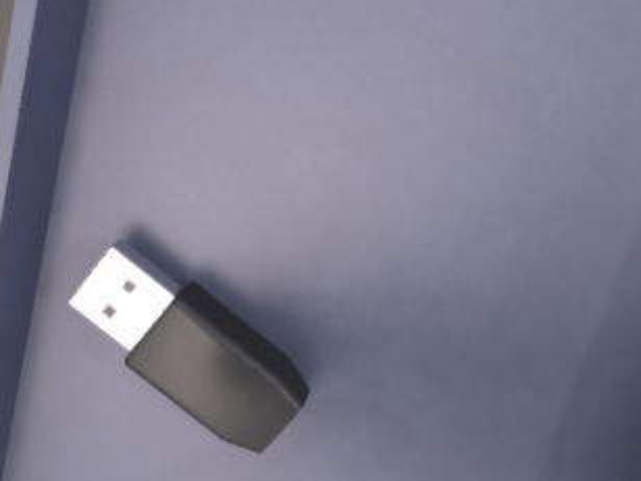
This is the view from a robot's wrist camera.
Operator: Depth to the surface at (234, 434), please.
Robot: 16.2 centimeters
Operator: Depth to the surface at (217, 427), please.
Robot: 16.2 centimeters
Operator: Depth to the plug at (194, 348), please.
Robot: 15.9 centimeters
